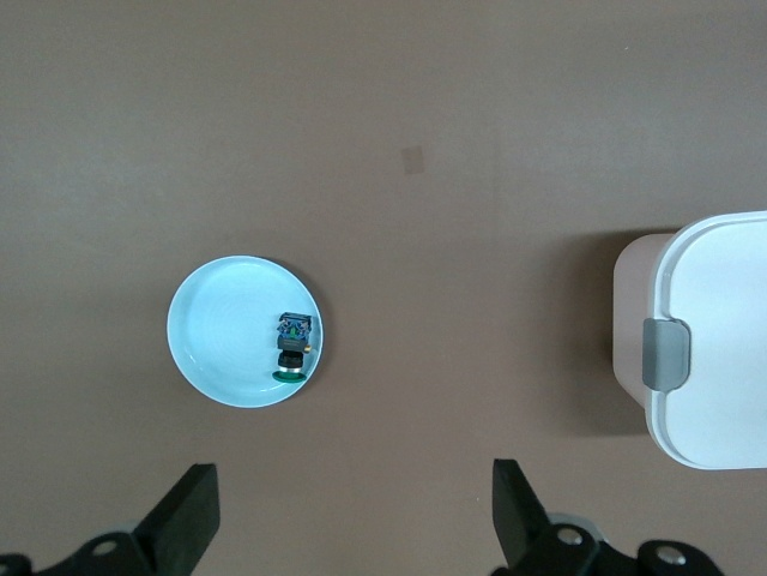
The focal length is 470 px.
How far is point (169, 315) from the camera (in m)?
0.541
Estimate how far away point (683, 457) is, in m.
0.435
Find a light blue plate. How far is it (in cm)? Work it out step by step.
Location: (230, 303)
Edges: (174, 296), (315, 366)
Apparent size = √((315 − 174)² + (366 − 296)²) = 157 px
Actual size ≈ 18.3 cm
Distance from the camera = focal length × actual size ÷ apparent size = 470 × 18.3 ÷ 157 = 54.8 cm
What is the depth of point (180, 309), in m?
0.548
